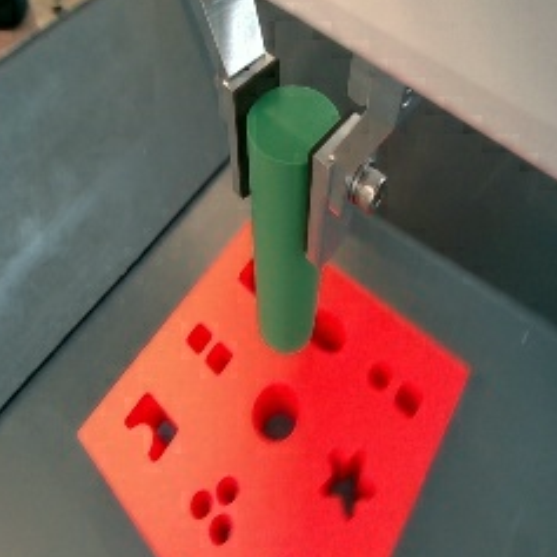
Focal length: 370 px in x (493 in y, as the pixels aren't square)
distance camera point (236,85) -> 12.2 cm.
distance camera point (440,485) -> 30.4 cm.
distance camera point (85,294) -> 39.4 cm.
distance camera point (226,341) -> 31.8 cm.
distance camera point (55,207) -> 38.6 cm.
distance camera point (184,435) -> 28.3 cm.
